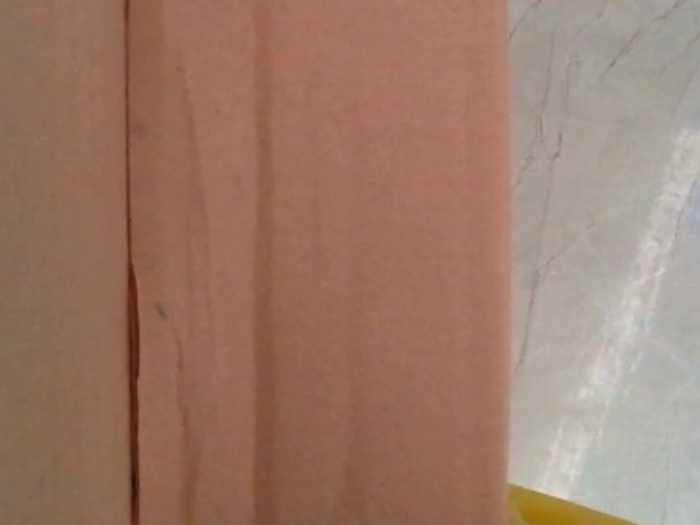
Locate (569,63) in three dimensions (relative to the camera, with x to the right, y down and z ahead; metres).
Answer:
(0.054, -0.049, 0.185)

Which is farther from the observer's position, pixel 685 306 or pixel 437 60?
pixel 685 306

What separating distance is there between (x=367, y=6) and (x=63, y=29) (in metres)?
0.026

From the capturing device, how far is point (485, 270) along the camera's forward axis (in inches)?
2.75

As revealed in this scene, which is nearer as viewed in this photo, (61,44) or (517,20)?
(61,44)

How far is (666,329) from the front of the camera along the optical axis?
0.605 feet

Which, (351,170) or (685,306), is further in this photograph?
(685,306)

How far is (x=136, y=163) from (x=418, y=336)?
0.097ft

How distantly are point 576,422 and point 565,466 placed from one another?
0.011 meters

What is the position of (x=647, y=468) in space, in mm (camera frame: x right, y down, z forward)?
(70, 49, 182)

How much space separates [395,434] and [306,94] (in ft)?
0.103

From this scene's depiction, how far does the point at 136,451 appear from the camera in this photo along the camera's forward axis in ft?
0.212

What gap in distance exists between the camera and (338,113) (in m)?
0.067

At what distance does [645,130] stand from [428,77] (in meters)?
0.135

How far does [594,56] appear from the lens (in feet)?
0.608

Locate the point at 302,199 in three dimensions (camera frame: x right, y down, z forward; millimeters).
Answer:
(-4, -6, 67)

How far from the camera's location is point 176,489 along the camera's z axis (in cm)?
6.6

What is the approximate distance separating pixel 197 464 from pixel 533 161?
0.136 meters

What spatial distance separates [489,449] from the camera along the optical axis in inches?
2.76

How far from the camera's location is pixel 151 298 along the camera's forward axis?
6.5cm

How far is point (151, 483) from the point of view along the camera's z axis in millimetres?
65
